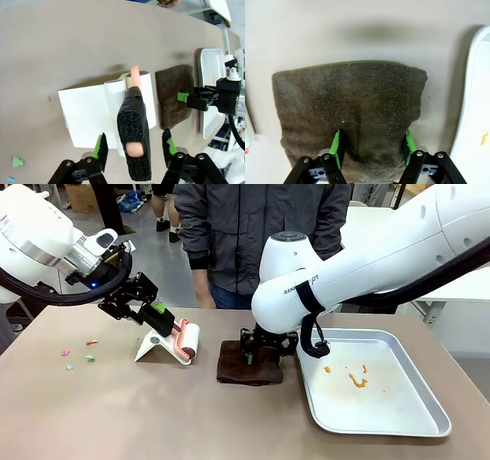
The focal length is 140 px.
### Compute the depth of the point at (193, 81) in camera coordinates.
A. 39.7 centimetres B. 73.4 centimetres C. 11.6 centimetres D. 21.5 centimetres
A

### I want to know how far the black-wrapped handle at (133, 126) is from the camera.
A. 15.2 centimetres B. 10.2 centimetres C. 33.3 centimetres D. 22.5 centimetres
B

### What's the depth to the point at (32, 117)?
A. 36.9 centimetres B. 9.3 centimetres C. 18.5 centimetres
C

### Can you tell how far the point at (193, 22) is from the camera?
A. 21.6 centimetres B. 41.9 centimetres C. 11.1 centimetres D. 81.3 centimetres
B

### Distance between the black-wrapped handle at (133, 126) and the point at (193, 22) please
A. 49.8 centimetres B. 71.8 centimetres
A

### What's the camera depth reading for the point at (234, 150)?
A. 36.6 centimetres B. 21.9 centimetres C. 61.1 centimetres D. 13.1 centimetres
C

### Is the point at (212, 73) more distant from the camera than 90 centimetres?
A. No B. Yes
A

